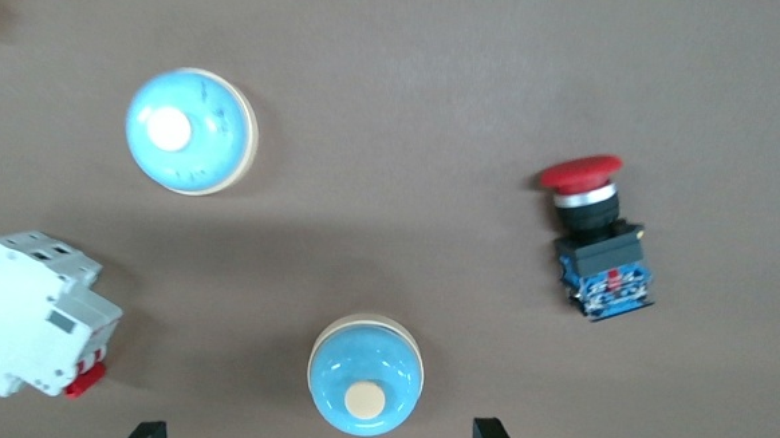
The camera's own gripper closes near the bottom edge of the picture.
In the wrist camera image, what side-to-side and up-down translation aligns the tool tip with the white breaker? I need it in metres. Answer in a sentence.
Move 0.150 m to the left and 0.005 m up.
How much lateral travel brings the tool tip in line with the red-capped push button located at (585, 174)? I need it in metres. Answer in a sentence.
It comes to 0.120 m to the right.
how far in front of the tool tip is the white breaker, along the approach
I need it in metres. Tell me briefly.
Roughly 0.099 m ahead of the tips.
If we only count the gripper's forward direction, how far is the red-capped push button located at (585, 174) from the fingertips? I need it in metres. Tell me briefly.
0.088 m from the fingertips.
